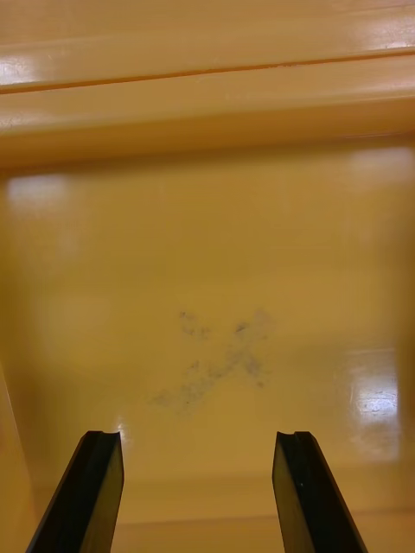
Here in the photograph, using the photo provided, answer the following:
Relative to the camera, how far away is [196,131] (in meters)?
0.145

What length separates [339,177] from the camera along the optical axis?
0.640ft

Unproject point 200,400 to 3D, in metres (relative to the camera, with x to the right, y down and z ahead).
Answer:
(0.000, 0.084, 0.230)

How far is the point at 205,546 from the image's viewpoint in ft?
0.794

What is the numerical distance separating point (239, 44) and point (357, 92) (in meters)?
0.047

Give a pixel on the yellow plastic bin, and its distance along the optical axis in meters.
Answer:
[208, 243], 0.205 meters

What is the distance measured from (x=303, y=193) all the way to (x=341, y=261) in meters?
0.048

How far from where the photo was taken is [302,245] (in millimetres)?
205

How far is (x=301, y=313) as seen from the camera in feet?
0.706

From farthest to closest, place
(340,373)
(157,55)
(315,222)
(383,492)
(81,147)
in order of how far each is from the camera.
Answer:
(383,492) → (340,373) → (315,222) → (81,147) → (157,55)

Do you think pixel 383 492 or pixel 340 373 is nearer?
pixel 340 373

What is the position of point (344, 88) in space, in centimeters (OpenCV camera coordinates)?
(5.4, -7.0, 12.7)

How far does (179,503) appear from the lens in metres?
0.251

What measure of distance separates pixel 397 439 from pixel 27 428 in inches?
10.24

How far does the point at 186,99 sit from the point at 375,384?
21.1 centimetres

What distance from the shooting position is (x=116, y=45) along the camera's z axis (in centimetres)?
12.3

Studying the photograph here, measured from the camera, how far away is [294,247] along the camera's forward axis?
0.205 metres

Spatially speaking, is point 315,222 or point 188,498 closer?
point 315,222
